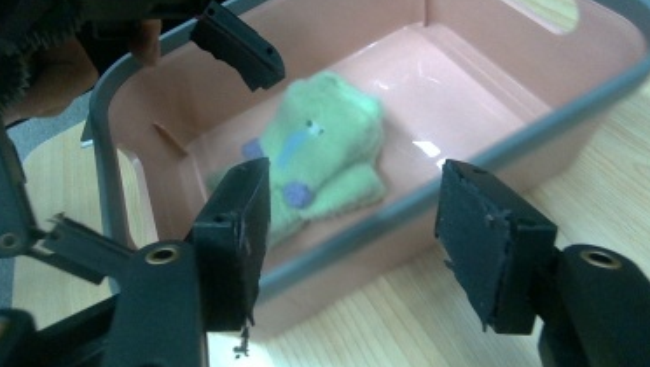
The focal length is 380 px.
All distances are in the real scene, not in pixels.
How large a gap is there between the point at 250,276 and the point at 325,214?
142 mm

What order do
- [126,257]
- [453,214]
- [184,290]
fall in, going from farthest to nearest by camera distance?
[126,257] > [453,214] > [184,290]

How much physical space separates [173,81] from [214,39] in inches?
5.17

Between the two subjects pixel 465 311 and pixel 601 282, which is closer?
pixel 601 282

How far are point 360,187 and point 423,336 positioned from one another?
0.085 m

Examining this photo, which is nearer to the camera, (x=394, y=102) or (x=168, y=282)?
(x=168, y=282)

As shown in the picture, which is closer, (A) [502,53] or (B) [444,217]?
(B) [444,217]

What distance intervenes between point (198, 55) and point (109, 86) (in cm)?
6.2

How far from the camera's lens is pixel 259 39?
155mm

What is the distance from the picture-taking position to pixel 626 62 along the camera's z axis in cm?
18.4

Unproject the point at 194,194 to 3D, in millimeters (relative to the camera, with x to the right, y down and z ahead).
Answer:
(-98, 8, 283)

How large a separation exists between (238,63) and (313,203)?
0.089 metres

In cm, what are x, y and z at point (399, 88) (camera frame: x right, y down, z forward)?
(5.7, -7.3, 29.0)

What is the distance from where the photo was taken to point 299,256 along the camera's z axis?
0.145 metres

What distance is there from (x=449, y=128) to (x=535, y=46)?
7.1 centimetres

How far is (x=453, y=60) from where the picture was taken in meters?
0.292

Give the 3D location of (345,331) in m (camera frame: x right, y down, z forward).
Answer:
(0.011, 0.082, 0.213)

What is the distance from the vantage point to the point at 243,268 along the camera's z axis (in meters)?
0.074

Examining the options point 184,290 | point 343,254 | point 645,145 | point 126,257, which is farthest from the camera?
point 645,145

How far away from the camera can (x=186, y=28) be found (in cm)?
24.7

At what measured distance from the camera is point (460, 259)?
9.2cm

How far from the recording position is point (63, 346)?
0.203 feet

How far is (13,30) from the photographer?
0.113 metres
